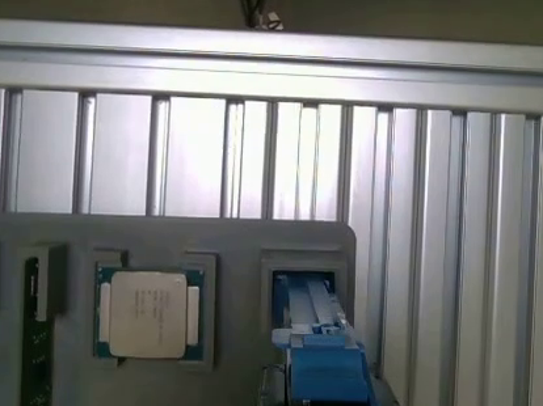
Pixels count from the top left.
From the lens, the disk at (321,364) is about 4.4 inches away.
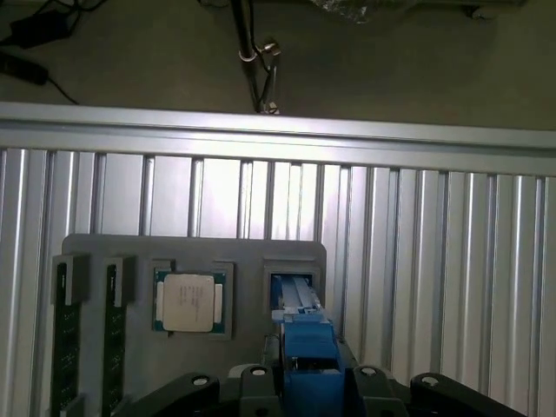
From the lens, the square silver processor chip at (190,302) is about 9.8 inches away.
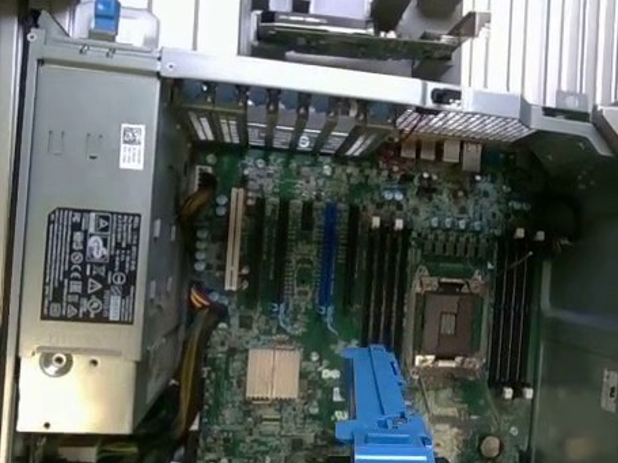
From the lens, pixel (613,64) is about 21.1 inches away.
